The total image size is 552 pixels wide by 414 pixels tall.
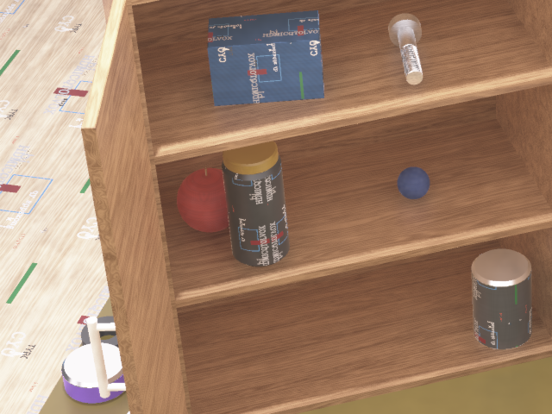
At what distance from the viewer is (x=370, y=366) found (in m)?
2.49

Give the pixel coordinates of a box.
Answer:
[266,58]

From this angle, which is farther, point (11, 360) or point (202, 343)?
point (11, 360)

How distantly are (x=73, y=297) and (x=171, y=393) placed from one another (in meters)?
1.82

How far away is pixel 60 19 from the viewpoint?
4.99 m

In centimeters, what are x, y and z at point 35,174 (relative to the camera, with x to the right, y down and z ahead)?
(-53.8, -7.2, 444.8)

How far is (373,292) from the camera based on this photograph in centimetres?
260.9

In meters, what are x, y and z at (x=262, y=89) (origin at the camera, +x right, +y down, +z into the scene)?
(-0.015, -0.133, 2.242)

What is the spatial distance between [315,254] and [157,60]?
296 millimetres

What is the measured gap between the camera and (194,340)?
2.56m

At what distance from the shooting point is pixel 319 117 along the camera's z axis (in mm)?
2219

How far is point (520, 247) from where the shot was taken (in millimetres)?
2563

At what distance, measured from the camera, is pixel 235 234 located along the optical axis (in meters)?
2.32

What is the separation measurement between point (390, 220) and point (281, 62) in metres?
0.28

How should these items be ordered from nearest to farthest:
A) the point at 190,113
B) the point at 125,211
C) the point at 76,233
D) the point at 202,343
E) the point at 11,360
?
the point at 125,211, the point at 190,113, the point at 202,343, the point at 11,360, the point at 76,233

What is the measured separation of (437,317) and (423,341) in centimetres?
5.0

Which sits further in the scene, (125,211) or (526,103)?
(526,103)

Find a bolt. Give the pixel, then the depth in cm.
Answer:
[407, 40], 228.0 cm

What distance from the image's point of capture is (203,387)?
2.49m
